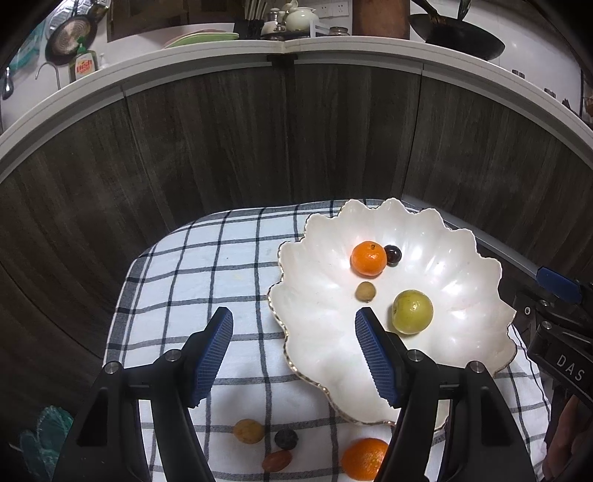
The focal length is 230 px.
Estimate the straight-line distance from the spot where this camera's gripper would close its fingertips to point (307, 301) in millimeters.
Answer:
119

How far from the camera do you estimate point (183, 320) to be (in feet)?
0.81

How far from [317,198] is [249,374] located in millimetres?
622

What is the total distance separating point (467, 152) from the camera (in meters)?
0.35

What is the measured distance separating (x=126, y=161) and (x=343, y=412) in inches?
19.71

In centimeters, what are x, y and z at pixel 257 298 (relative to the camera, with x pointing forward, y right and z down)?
(27.5, -4.5, 5.7)

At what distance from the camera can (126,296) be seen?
0.26m

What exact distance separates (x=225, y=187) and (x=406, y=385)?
595mm

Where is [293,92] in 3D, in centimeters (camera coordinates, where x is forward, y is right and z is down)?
(53.3, 0.1, -45.3)

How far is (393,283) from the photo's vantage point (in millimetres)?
275

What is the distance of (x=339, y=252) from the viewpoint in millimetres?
294

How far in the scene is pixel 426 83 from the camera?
315 millimetres

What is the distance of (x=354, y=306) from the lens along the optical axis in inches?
10.07

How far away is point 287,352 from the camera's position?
0.522 feet

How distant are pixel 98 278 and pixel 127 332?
25.9 centimetres

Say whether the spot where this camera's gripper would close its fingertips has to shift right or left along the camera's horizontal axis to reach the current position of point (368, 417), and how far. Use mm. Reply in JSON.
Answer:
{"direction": "right", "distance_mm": 55}

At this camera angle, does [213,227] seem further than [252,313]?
Yes

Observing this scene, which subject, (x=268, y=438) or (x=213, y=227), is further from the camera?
(x=213, y=227)

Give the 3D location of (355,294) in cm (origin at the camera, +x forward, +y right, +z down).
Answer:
(26.3, 7.5, 5.1)

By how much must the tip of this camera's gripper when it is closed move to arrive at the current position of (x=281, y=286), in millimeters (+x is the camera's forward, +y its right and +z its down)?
(87, -12, -2)

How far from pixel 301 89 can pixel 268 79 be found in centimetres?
9.4

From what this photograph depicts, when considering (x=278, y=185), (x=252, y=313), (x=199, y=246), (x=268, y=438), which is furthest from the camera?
(x=278, y=185)

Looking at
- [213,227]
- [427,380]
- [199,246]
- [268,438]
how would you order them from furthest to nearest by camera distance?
[213,227] → [199,246] → [268,438] → [427,380]

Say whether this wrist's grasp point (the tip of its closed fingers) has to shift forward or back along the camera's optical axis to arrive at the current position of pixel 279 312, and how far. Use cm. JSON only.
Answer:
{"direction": "forward", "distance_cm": 6.5}

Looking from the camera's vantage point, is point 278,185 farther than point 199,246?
Yes

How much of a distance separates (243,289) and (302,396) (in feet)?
0.49

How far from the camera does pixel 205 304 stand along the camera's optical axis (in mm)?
266
